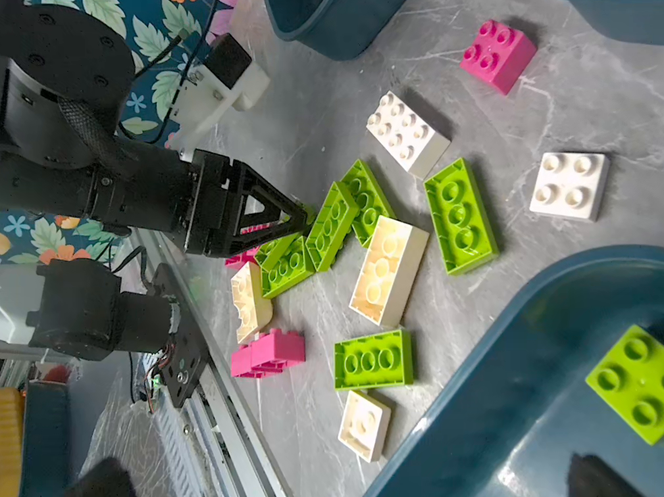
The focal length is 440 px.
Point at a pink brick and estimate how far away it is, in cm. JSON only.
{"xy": [497, 57], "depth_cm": 26.9}
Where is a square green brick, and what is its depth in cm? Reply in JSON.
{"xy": [647, 383], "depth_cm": 17.3}
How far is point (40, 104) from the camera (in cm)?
20.7
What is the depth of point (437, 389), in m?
0.266
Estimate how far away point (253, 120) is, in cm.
53.4
